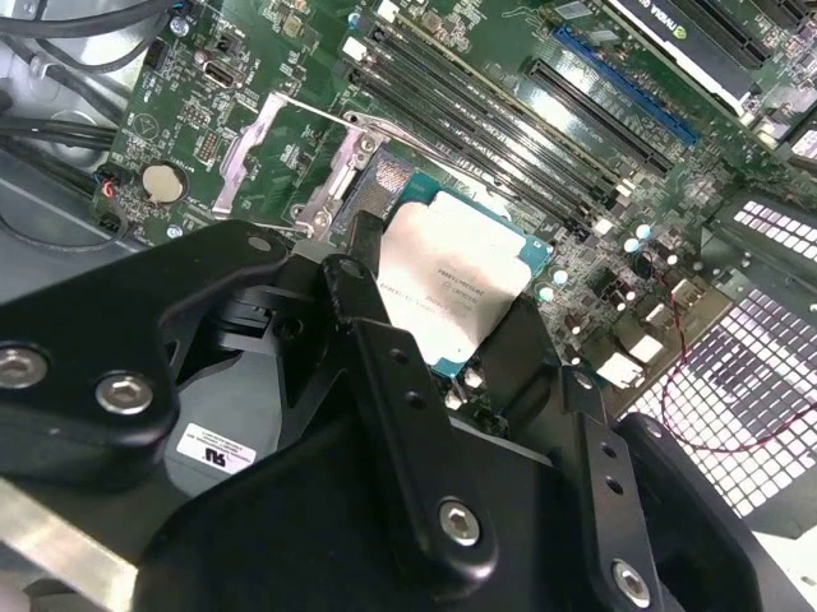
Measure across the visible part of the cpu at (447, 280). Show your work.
Real size ~ 4.2 cm
Endpoints: (382, 242), (504, 314)
Size in pixels = sqrt((504 - 382)**2 + (314 - 242)**2) = 142 px
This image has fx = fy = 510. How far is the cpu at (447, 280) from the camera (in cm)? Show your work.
Depth = focal length * real size / size in pixels = 510 * 4.2 / 142 = 15.1 cm
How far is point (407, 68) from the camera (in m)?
0.238
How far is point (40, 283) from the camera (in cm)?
21.7
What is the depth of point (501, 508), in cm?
7.7
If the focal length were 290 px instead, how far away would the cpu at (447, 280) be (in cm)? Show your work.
Depth = focal length * real size / size in pixels = 290 * 4.2 / 142 = 8.6 cm
